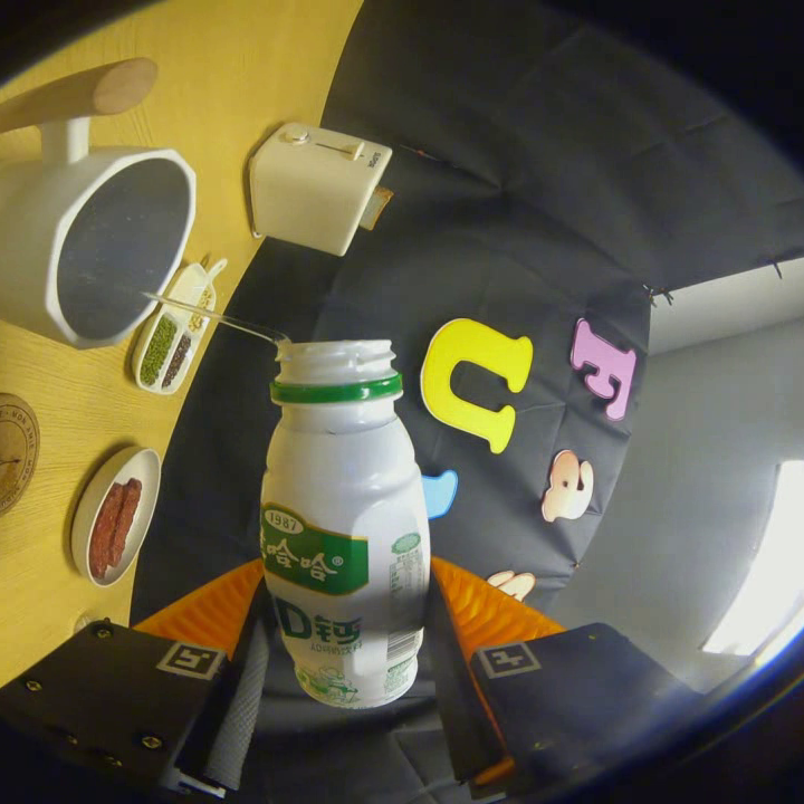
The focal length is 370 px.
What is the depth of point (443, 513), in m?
0.63
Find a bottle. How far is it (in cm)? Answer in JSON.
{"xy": [343, 495], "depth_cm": 8.7}
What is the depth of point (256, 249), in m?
0.55
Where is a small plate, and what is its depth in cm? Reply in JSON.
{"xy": [135, 461], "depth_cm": 33.9}
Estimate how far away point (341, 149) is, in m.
0.31
